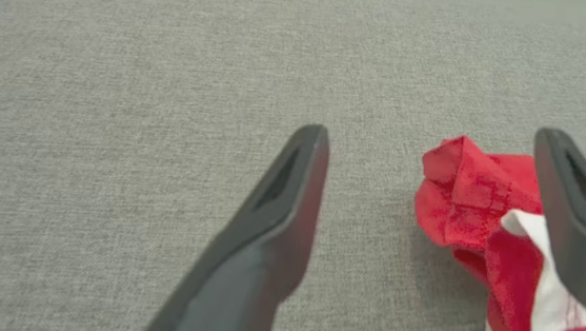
Query: How far off is the spot at pixel (12, 195) from the spot at pixel (562, 83)?
A) 7.4 inches
B) 5.0 inches
C) 3.4 inches
D) 10.9 inches
Result: D)
Query: How far off is the spot at pixel (66, 94) from the spot at pixel (407, 76)?
A) 3.0 inches
B) 30.1 inches
C) 13.9 inches
D) 6.4 inches
Result: D)
Query: How far off is the spot at pixel (237, 151) from the spot at pixel (175, 106)?
A) 0.8 inches
B) 1.6 inches
Result: B)
Query: please estimate depth for the spot at pixel (297, 266)
A) 2.1 inches
B) 3.5 inches
C) 0.8 inches
D) 1.3 inches
Result: B)
Query: Next: the spot at pixel (175, 106) or the spot at pixel (12, 195), which is closer to the camera?
A) the spot at pixel (175, 106)
B) the spot at pixel (12, 195)
Result: B)
